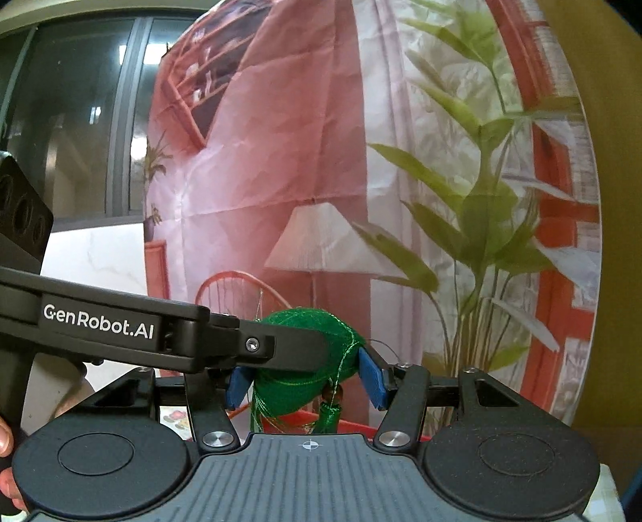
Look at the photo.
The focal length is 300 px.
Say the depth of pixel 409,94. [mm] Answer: The estimated depth of pixel 409,94 from the camera is 415 mm.
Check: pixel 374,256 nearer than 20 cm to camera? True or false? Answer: false
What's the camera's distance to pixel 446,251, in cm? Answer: The range from the camera to pixel 446,251 is 43.4 cm.
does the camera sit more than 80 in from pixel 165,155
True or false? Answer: false
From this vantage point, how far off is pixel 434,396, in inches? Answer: The distance from the camera to pixel 434,396 is 3.3 in.
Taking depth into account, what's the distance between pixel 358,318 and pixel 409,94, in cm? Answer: The distance from pixel 358,318 to pixel 409,94 is 40.7 cm.
